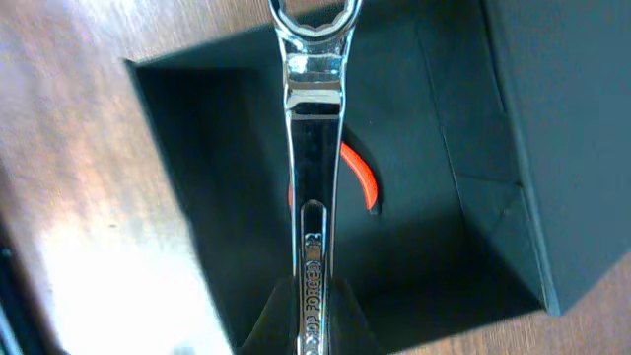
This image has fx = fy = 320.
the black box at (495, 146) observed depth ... 186 millimetres
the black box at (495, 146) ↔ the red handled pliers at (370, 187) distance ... 89 millimetres
